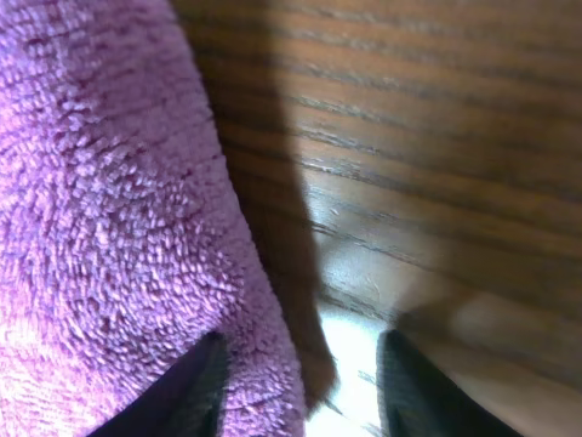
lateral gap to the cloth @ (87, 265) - Left 45 mm
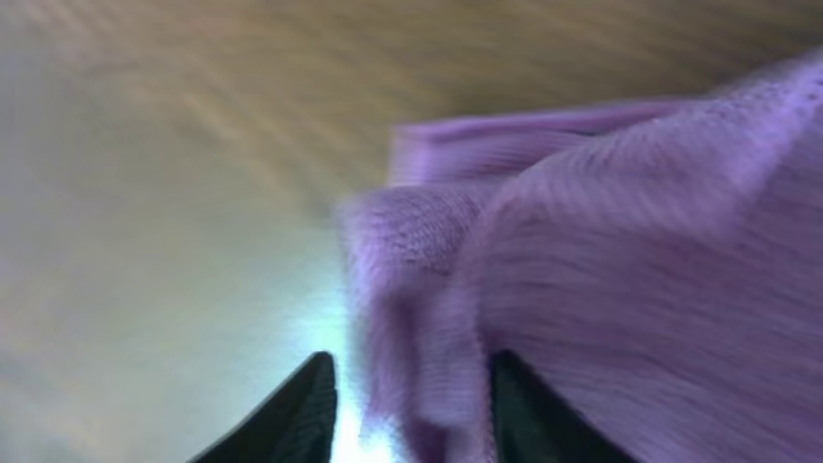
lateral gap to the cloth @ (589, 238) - Right 57 mm
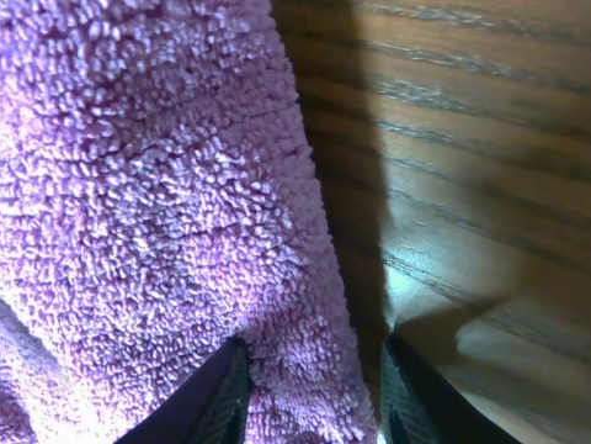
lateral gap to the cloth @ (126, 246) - Left 44 mm
